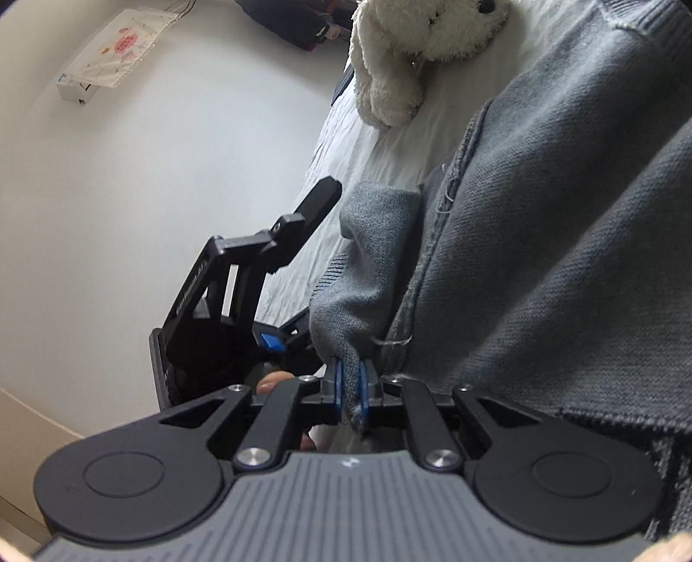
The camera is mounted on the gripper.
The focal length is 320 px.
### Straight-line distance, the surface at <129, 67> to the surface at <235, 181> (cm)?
Roughly 113.8 centimeters

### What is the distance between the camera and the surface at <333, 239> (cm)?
Roughly 39.4 centimeters

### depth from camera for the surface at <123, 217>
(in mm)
Roughly 1356 millimeters

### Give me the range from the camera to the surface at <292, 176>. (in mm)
Roughly 1726 millimeters

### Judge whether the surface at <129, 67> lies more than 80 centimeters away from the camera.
Yes

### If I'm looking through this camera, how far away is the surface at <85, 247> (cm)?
Roughly 124.1 centimeters

